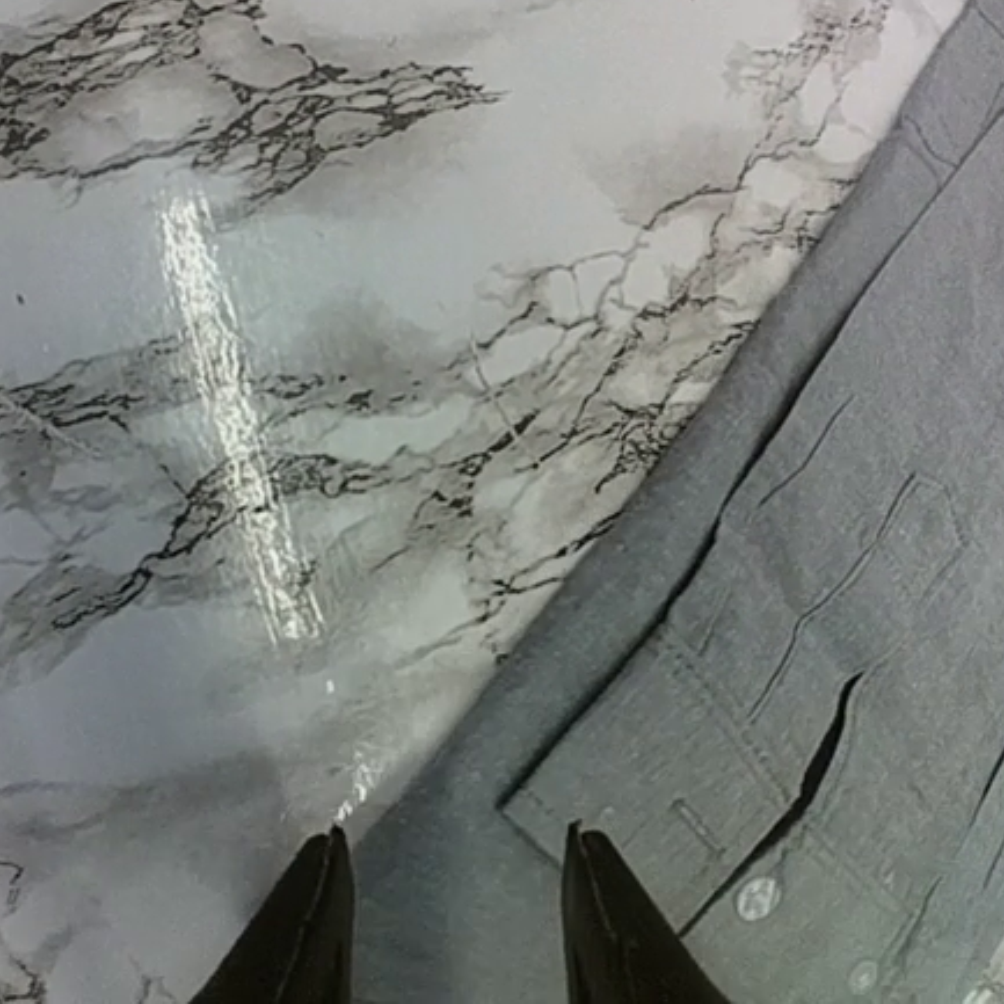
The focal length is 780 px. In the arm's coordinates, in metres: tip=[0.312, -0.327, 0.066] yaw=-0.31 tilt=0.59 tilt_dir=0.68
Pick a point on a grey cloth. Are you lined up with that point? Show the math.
Grey cloth: at (870, 597)
Where the gripper would land: (358, 749)
Error right in the image ≈ 0.149 m
Error up in the image ≈ 0.019 m
Image right, in the arm's axes = (cos(yaw), sin(yaw)) = (cos(-0.31), sin(-0.31)) = (0.952, -0.305)
Image up, in the arm's axes = (-sin(yaw), cos(yaw)) = (0.305, 0.952)
Move = error right · image right + error up · image up = 0.149 · (0.952, -0.305) + 0.019 · (0.305, 0.952) = (0.148, -0.027) m
Goal = tip + move = (0.312, -0.327) + (0.148, -0.027) = (0.460, -0.354) m
Length of the move = √(0.148² + (-0.027)²) = 0.150 m
Lined up (within 0.02 m)? 0.150 ≥ 0.02, so no
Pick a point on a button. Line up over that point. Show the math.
Button: at (757, 898)
Where the gripper would land: (358, 749)
Error right in the image ≈ 0.111 m
Error up in the image ≈ -0.065 m
Image right, in the arm's axes = (cos(yaw), sin(yaw)) = (cos(-0.31), sin(-0.31)) = (0.952, -0.305)
Image up, in the arm's axes = (-sin(yaw), cos(yaw)) = (0.305, 0.952)
Move = error right · image right + error up · image up = 0.111 · (0.952, -0.305) + (-0.065) · (0.305, 0.952) = (0.086, -0.096) m
Goal = tip + move = (0.312, -0.327) + (0.086, -0.096) = (0.398, -0.423) m
Length of the move = √(0.086² + (-0.096)²) = 0.129 m
Lined up before moving (within 0.02 m)? 0.129 ≥ 0.02, so no
